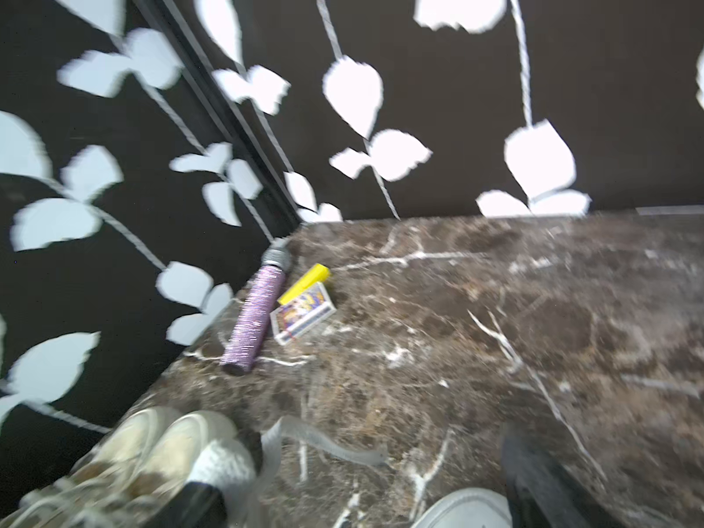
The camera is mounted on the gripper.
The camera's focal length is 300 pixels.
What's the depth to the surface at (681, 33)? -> 231 millimetres
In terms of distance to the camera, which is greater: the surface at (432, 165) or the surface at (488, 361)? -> the surface at (432, 165)
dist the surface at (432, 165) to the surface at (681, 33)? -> 266 millimetres
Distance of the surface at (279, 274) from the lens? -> 530 millimetres
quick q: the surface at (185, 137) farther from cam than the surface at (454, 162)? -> yes
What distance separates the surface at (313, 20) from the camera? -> 409 millimetres
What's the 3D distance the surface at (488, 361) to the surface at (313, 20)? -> 452 millimetres
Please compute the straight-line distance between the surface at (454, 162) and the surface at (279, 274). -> 332 millimetres
